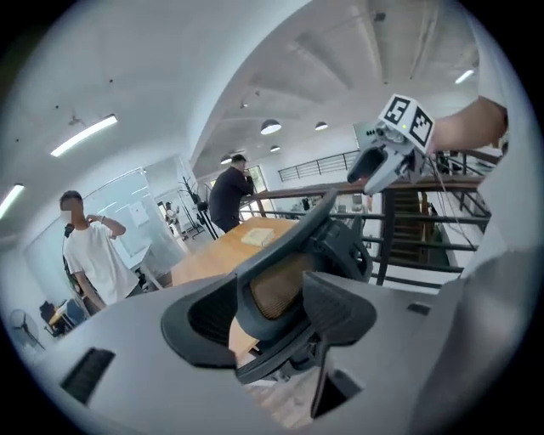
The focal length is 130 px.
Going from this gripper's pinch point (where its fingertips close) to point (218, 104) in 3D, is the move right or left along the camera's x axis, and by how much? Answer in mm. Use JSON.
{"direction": "left", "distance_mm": 607}

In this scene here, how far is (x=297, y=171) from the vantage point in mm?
7989

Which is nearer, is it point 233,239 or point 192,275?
point 192,275

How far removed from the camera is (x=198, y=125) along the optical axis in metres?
1.67

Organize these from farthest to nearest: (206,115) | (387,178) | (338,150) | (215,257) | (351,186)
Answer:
(338,150) → (206,115) → (215,257) → (351,186) → (387,178)

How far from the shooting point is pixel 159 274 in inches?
87.76

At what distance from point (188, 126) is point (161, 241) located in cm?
254.8

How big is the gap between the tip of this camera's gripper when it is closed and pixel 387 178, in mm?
227

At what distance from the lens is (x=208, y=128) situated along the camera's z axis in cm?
165.0

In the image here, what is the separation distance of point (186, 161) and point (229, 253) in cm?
291.4

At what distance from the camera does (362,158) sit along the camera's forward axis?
0.22 meters

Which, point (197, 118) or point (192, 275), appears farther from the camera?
point (197, 118)

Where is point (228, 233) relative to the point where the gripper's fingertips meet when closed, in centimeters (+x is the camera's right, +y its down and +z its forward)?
(-44.6, 14.8, 117.0)

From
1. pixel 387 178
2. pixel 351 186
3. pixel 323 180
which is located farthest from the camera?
pixel 323 180

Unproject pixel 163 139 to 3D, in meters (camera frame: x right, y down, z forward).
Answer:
(-2.507, -1.746, 2.227)

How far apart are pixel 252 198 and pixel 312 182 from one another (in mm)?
6863

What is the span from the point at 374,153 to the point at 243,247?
0.90m

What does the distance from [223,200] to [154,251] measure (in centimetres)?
239.1

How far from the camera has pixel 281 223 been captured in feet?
3.54

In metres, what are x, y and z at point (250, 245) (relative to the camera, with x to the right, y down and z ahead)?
(-0.149, 0.231, 0.922)

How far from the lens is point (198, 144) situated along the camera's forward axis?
206.2 cm

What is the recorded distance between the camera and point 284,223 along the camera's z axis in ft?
3.55

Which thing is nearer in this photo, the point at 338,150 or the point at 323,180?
the point at 338,150

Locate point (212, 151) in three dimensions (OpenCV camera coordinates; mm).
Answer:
(-2773, -3012, 5518)

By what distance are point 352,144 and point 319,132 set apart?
5.983 ft

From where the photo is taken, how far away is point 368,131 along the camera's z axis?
482.9 cm

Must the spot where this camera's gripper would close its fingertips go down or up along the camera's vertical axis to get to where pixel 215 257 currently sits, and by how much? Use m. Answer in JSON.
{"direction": "down", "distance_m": 0.281}
